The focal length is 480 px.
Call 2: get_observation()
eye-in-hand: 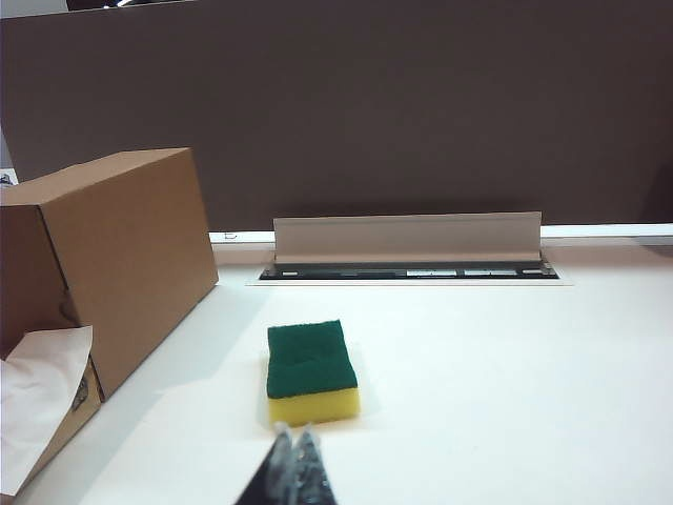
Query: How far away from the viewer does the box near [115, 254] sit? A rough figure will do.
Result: 0.42 m
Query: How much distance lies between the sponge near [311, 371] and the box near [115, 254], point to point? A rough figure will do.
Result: 0.20 m
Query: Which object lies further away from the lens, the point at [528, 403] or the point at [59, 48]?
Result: the point at [59, 48]
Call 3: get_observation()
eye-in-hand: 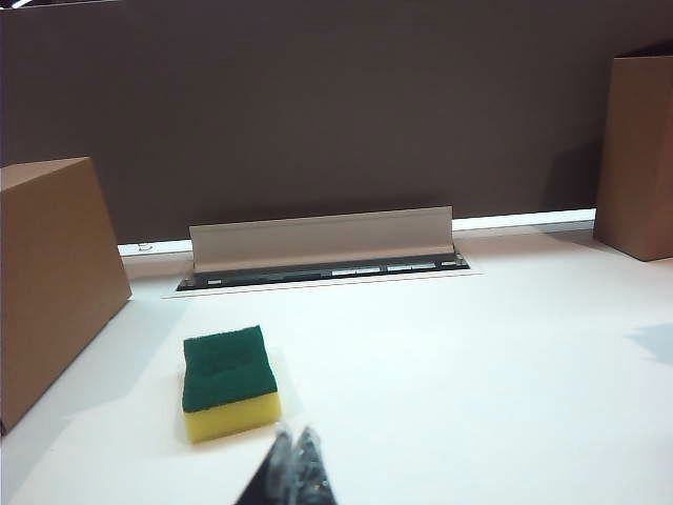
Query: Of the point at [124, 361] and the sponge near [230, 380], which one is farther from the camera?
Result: the point at [124, 361]
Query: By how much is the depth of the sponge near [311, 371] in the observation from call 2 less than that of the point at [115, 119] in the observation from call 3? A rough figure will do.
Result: 0.26 m
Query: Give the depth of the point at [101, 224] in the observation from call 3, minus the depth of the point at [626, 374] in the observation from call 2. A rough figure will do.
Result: 0.13 m
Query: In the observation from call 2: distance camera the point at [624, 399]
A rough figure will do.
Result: 0.37 m
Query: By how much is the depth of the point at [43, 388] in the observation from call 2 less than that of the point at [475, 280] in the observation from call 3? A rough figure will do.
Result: 0.24 m
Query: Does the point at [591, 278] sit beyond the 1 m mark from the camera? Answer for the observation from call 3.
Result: no
